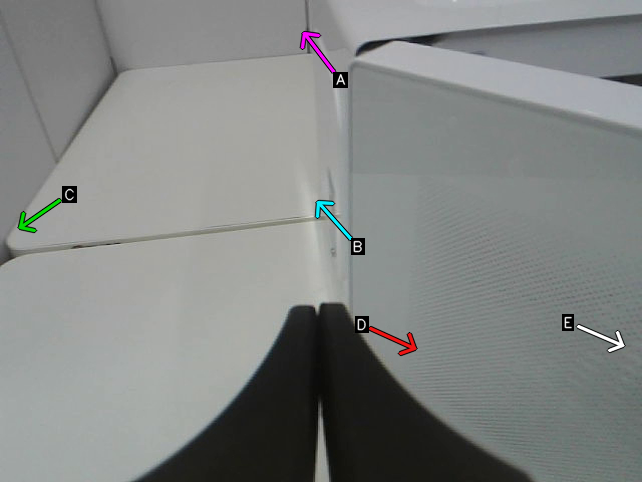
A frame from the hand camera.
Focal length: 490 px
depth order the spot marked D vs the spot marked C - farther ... The spot marked C
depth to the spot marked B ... 588mm
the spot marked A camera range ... 1024mm
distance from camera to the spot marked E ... 184mm
